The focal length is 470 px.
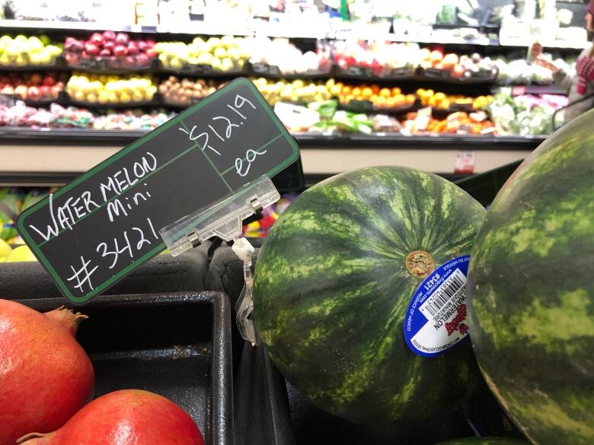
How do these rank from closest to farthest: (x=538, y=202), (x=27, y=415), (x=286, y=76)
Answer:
(x=538, y=202) < (x=27, y=415) < (x=286, y=76)

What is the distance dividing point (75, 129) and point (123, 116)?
15.9 inches

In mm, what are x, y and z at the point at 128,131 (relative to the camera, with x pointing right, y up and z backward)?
(-966, 519, -2699)

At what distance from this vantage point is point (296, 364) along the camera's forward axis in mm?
547

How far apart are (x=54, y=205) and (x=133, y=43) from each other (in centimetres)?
268

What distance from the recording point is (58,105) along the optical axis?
3018mm

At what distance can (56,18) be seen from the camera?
9.92 ft

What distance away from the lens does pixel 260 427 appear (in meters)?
0.69

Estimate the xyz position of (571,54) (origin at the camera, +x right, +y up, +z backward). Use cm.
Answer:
(209, 128, -359)

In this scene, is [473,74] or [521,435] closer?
[521,435]

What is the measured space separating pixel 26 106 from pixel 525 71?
134 inches

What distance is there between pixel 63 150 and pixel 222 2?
1.41 m

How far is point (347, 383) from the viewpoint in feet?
1.70

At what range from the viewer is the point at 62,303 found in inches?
27.9

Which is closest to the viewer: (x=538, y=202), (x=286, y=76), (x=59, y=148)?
(x=538, y=202)

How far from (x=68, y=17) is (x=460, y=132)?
2643 mm

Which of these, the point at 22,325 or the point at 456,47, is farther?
the point at 456,47

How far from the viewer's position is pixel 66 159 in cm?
267

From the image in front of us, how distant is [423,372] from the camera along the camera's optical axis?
521 millimetres

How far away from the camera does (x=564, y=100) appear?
11.7ft

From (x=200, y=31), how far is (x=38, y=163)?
128 cm

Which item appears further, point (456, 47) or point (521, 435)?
point (456, 47)

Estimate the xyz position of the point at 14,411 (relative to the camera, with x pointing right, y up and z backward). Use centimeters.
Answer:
(-29, -19, -48)
